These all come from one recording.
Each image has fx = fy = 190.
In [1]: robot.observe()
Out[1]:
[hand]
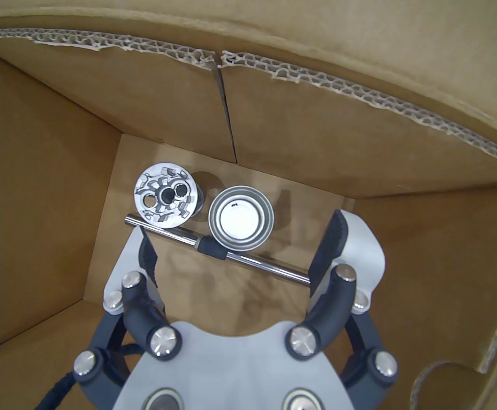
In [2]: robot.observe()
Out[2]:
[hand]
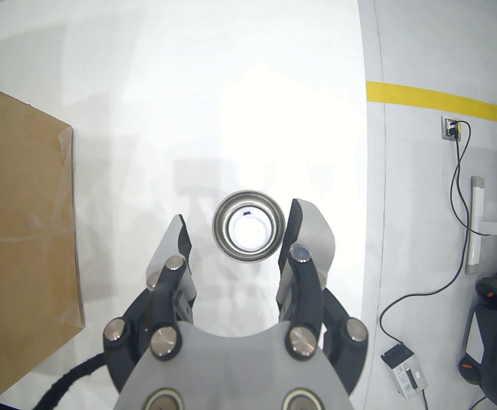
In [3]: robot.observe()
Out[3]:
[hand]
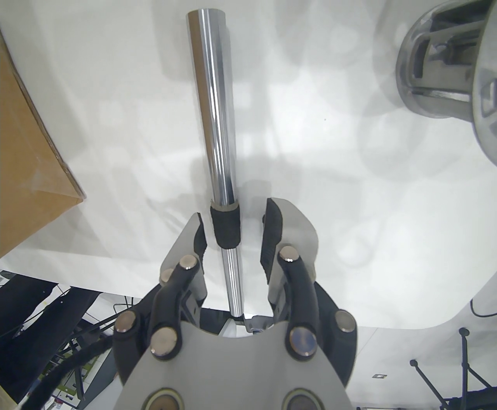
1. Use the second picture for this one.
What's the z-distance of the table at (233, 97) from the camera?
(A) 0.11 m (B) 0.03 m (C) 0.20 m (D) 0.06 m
(C) 0.20 m
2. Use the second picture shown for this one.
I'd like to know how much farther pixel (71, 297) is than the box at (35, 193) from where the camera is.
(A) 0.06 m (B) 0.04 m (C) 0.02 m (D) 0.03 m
(B) 0.04 m
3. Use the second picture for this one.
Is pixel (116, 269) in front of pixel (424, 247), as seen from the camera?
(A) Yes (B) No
(A) Yes
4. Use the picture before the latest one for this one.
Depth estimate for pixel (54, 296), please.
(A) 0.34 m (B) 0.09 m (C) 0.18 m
(C) 0.18 m
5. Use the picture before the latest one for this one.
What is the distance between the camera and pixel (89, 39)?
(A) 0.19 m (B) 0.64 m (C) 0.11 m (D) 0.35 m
(A) 0.19 m
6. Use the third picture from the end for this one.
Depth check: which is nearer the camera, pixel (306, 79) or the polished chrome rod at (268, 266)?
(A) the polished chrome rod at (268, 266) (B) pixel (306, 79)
(B) pixel (306, 79)
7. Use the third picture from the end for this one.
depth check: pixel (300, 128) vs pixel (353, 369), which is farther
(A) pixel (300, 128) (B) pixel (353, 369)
(A) pixel (300, 128)
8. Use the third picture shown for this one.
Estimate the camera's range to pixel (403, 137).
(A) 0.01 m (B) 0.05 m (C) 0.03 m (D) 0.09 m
(D) 0.09 m
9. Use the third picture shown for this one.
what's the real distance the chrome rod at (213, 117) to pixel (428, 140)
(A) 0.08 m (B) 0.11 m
(B) 0.11 m
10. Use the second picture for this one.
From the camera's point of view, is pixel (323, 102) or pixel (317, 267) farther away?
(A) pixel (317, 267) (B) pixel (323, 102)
(B) pixel (323, 102)
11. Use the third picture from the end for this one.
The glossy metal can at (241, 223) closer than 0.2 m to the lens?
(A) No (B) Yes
(B) Yes
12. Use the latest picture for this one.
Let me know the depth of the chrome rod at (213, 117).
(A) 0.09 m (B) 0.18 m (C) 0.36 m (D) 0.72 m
(A) 0.09 m
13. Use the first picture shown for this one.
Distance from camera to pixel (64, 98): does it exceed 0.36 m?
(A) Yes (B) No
(B) No
